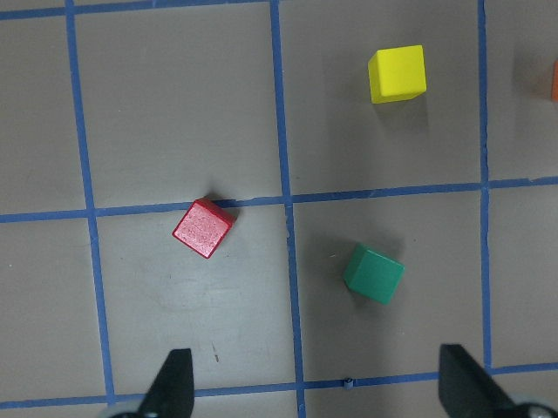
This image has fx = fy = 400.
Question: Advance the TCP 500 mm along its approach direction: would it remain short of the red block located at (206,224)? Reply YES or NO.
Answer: NO

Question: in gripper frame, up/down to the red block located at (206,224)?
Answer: 13 mm up

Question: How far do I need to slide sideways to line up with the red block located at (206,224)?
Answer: 94 mm to the left

